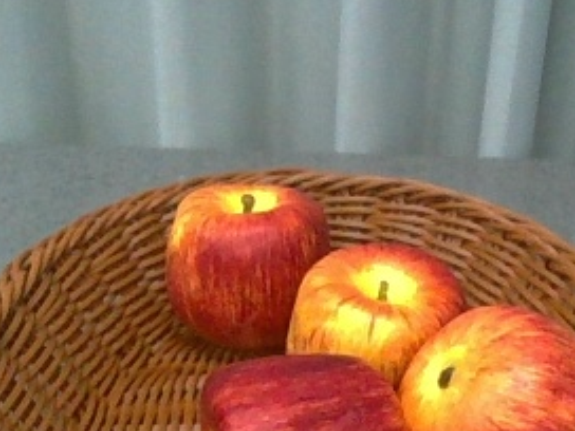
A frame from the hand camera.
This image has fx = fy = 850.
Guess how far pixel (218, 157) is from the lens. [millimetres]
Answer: Depth: 647 mm.
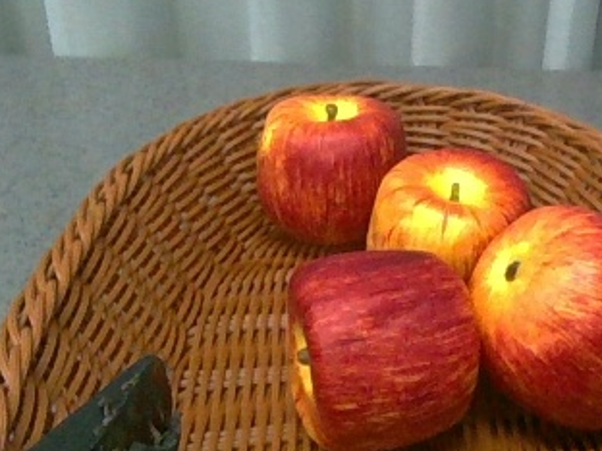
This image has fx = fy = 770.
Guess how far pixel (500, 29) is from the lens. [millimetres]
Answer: Depth: 629 mm.
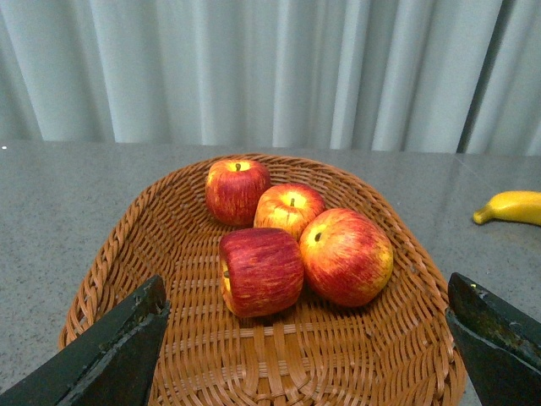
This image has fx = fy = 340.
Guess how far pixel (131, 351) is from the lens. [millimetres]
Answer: Depth: 80 mm.
